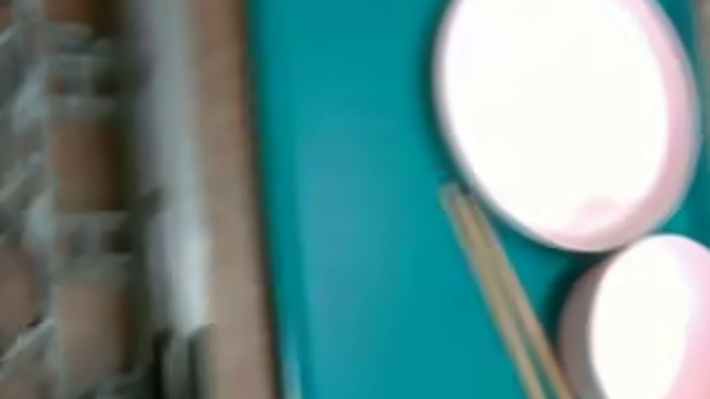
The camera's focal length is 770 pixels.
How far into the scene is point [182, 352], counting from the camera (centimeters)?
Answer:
~27.0 cm
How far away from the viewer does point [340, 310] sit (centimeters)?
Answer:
~39.6 cm
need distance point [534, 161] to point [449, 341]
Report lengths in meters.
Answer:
~0.119 m
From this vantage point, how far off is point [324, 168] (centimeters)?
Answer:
~40.7 cm
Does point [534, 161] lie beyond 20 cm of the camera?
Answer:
Yes
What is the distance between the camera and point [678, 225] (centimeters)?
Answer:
~49.3 cm
